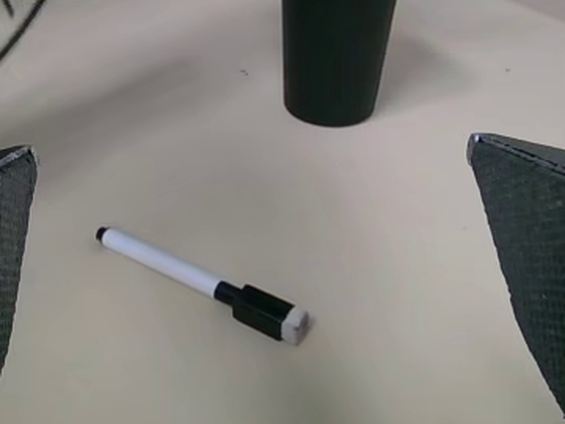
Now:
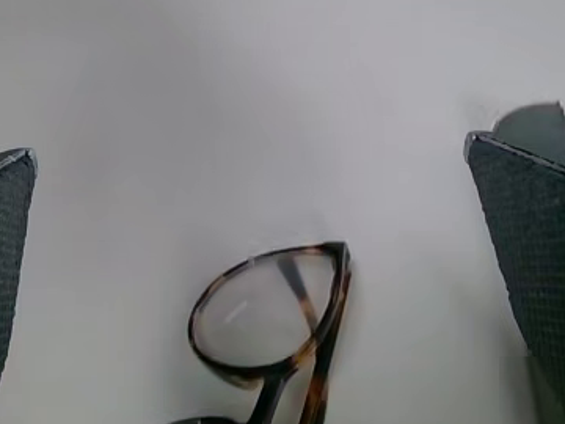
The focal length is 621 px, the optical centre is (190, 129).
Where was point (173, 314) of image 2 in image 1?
out of view
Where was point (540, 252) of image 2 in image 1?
on the gripper
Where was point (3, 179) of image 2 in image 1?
on the gripper
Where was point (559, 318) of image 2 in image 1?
on the gripper
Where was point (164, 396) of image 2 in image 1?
out of view
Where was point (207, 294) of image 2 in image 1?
out of view
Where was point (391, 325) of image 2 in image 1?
out of view
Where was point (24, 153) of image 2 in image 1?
on the gripper
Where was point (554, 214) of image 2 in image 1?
on the gripper
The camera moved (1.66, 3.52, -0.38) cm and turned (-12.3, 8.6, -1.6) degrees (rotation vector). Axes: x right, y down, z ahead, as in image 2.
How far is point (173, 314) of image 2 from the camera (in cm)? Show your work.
Same point in image 1: out of view, so can't triangulate
Depth by eye: about 19.3 cm
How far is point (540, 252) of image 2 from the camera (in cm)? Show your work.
Same point in image 1: it moves with the camera, so can't triangulate
Depth by eye: about 8.0 cm
